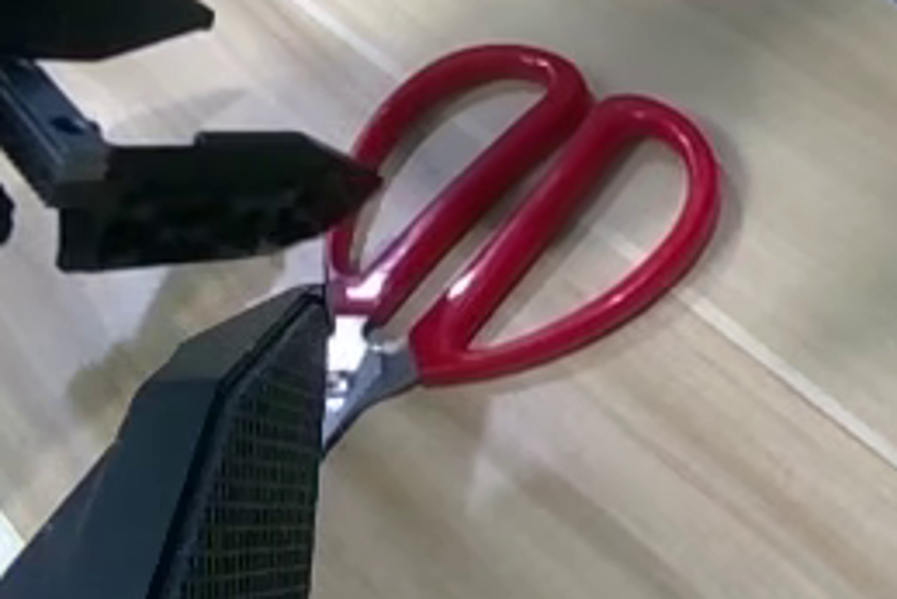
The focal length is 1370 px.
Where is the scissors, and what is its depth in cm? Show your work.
Position in the image: (569, 136)
Edge pixels: (326, 276), (696, 129)
Size in pixels = sqrt((696 - 326)^2 + (276 - 129)^2) = 398 px
Actual size ≈ 8.8 cm
Depth = focal length * actual size / size in pixels = 1370 * 8.8 / 398 = 30.3 cm
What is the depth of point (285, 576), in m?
0.109
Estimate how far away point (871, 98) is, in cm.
32.0
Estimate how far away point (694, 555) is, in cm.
26.2
